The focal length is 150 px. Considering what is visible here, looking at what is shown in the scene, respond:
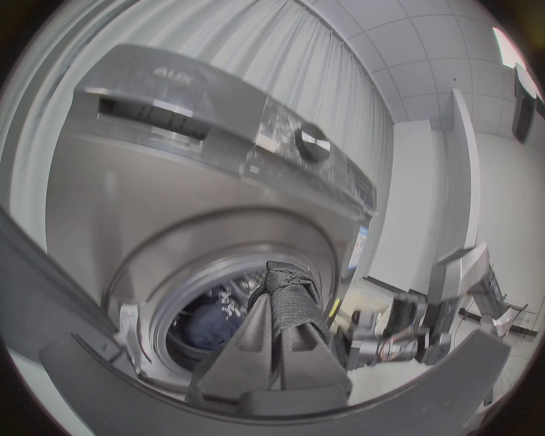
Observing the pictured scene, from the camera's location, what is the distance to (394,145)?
1.995 m

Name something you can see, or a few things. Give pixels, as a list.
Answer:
- garment [289,289]

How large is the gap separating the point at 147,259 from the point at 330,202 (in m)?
0.277

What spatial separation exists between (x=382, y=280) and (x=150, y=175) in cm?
276.6

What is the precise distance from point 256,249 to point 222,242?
4.9cm

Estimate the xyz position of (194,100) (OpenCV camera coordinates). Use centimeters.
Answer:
(-7.6, -11.6, 11.1)

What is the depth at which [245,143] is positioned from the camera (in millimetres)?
149

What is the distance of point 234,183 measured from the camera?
0.157 metres

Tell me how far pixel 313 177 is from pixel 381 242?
8.209 feet

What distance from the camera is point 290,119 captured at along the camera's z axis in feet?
0.599

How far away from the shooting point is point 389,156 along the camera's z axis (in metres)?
1.884

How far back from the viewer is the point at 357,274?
1.838 meters

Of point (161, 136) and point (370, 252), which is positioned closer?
point (161, 136)

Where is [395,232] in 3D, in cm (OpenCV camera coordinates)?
(191.2, 23.1, 185.7)

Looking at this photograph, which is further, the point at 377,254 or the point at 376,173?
the point at 377,254

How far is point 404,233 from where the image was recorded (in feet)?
5.732

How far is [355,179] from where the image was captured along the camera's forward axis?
0.288 meters

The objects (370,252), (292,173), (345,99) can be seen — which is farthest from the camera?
(370,252)
